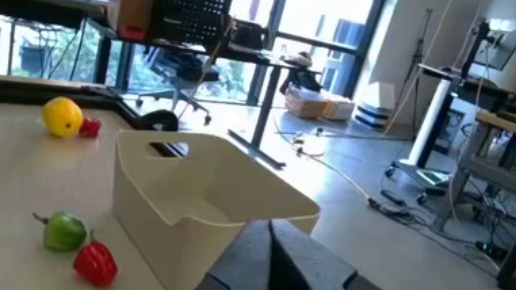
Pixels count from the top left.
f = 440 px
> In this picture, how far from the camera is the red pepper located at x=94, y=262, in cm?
34.4 centimeters
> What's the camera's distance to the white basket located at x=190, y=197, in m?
0.529 meters
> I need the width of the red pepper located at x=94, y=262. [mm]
35 millimeters
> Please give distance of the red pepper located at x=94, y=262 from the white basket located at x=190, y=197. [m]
0.197 meters
